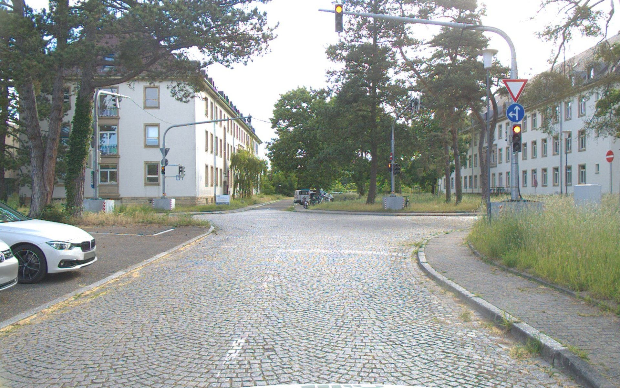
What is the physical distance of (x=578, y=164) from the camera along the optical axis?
5656cm

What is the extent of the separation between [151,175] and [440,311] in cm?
4944

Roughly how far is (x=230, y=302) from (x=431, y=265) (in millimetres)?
4918

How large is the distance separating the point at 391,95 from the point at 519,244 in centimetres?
3053

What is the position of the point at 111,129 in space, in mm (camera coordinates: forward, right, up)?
(53975, -21059, 6094)

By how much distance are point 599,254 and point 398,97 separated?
32609 millimetres

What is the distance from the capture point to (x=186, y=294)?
26.1ft

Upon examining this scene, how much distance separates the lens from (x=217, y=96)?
59304mm

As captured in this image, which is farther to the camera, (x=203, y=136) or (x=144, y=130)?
(x=203, y=136)

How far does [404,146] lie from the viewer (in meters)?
47.5

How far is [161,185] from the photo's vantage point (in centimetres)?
4992

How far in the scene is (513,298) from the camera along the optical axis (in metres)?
7.24

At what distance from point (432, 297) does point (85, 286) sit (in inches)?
236

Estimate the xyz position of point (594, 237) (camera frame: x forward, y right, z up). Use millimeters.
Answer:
(8104, 4349, -684)

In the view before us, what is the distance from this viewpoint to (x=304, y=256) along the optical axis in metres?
12.4

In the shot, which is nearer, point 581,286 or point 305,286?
point 581,286

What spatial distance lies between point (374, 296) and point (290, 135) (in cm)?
4918

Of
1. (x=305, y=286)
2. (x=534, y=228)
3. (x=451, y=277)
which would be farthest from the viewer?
(x=534, y=228)

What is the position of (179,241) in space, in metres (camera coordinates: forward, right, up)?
(16.83, -4.38, -1.55)

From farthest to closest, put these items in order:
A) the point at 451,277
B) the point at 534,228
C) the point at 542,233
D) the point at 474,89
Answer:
the point at 474,89 > the point at 534,228 > the point at 542,233 > the point at 451,277

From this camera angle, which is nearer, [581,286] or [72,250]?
[581,286]

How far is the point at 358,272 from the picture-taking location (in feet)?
33.1

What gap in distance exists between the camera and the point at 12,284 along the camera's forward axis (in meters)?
7.38
